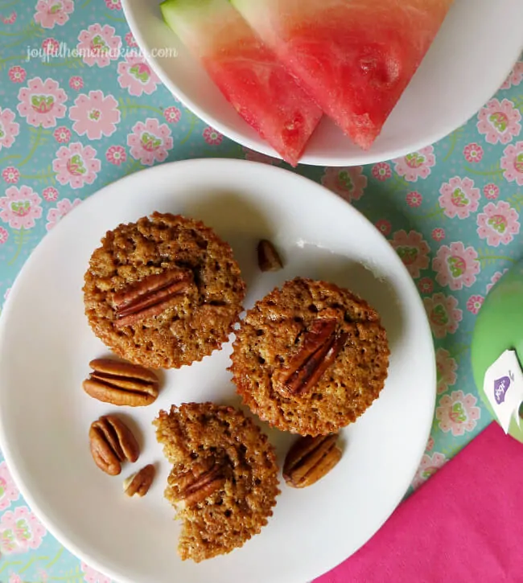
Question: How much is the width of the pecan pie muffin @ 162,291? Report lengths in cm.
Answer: 6.8 cm

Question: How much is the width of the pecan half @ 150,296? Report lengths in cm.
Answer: 1.6 cm

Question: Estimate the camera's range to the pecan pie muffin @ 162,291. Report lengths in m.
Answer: 0.359 m

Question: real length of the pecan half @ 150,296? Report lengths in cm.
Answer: 3.6 cm

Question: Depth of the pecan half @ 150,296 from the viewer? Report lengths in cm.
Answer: 36.0 cm

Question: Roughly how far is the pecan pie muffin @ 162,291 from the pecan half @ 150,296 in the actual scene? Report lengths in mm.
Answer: 6 mm

